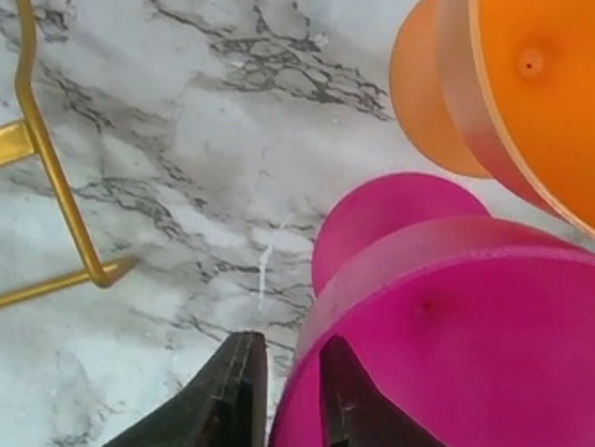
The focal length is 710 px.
Operator: Depth estimate for pixel (355, 106), please. I need it in mm. Number only.
Robot: 266
Operator: Straight-line distance, pixel (350, 279) to pixel (95, 27), in mm? Number only.
Robot: 185
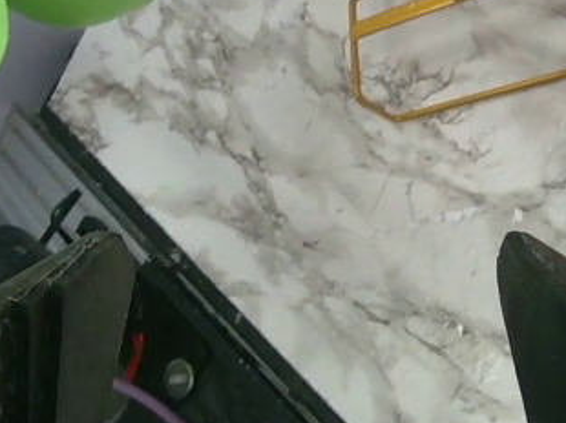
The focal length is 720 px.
Operator: Depth estimate for pixel (408, 177), please. I need it in mm. Number only.
Robot: 471
Operator: Straight-line distance, pixel (94, 152) to pixel (499, 319), in mm? Number only.
Robot: 423
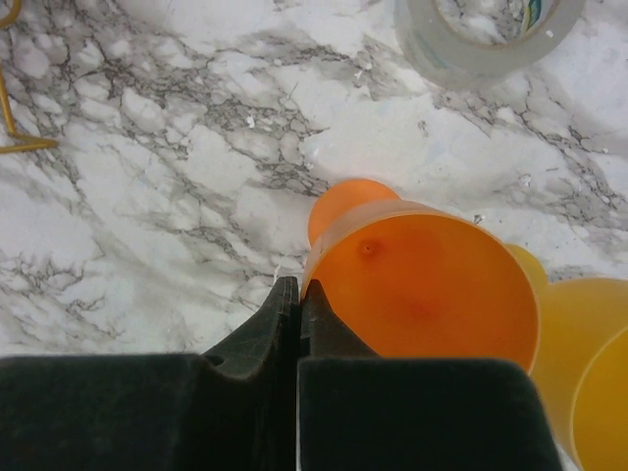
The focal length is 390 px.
Operator: Depth estimate for pixel (189, 312), please. I need it in mm. Number only.
Robot: 310
Operator: Straight-line distance, pixel (378, 156) to pixel (554, 169), in mm? Number only.
Robot: 131
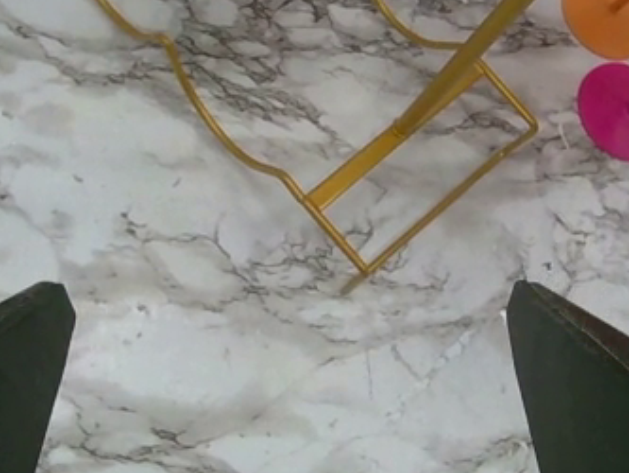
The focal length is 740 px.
Operator: Depth estimate for pixel (225, 320), please. I need it in mm. Number only.
Robot: 423
Operator: Straight-line distance, pixel (454, 163) to pixel (306, 131), in mm? Number only.
Robot: 100
